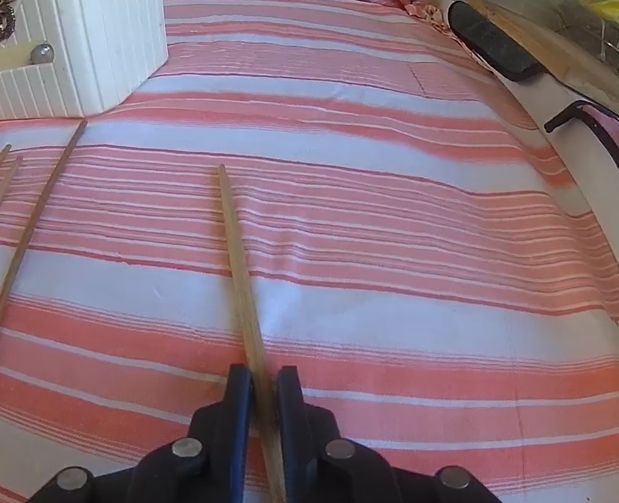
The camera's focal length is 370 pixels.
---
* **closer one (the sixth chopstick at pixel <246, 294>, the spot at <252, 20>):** the sixth chopstick at pixel <246, 294>
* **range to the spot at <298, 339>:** 14 centimetres
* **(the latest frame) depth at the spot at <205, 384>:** 12 centimetres
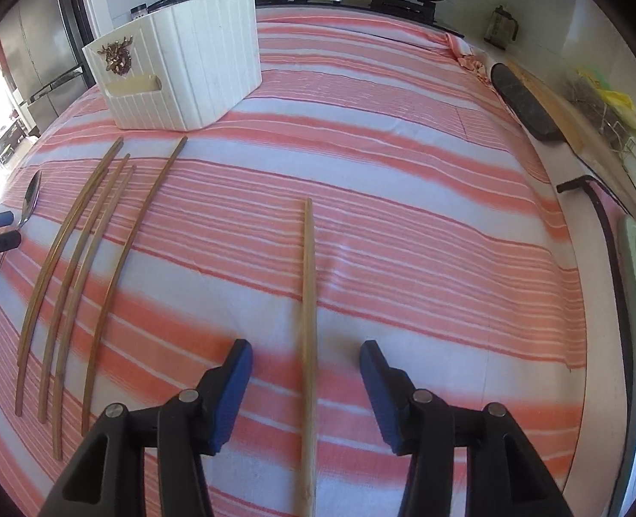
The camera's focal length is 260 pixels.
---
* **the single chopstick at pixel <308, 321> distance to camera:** 13 centimetres
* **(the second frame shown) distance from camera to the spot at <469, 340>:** 12 centimetres
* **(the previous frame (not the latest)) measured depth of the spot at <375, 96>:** 27 centimetres
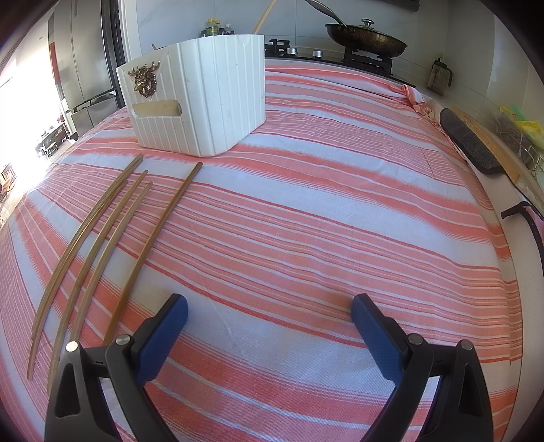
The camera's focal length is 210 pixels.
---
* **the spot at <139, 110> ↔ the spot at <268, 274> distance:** 24 centimetres
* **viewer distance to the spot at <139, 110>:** 18 centimetres
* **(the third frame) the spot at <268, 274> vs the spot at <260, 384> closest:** the spot at <260, 384>
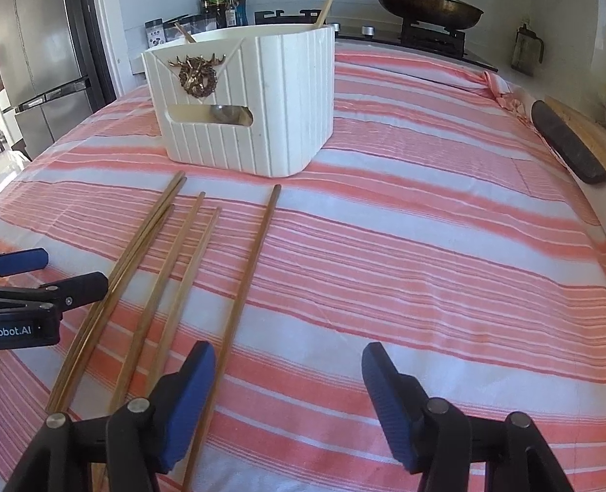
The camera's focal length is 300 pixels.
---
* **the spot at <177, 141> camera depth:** 27 centimetres
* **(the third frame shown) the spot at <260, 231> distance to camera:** 14 centimetres
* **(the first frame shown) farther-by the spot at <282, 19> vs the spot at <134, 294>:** 25 centimetres
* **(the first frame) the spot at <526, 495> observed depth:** 10 centimetres
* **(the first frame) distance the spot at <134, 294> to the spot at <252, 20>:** 37 centimetres
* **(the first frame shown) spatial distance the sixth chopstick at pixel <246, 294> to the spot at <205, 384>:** 4 centimetres
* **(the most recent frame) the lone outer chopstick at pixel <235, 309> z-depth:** 17 centimetres
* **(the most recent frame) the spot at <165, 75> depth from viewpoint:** 21 centimetres
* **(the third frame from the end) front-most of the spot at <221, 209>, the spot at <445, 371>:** the spot at <445, 371>
